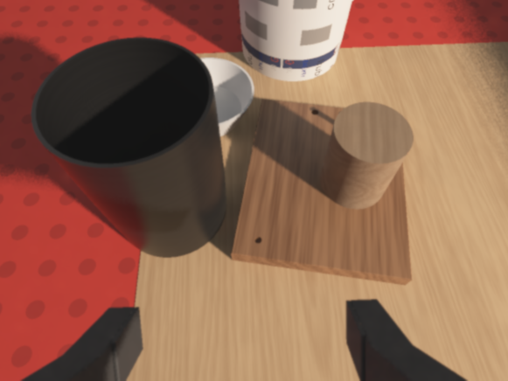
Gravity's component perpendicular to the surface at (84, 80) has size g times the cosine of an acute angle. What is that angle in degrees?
90
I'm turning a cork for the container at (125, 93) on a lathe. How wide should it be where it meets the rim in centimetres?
7
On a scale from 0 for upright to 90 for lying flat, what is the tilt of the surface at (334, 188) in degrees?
0
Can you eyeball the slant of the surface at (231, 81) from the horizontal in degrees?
67
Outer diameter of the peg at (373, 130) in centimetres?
5
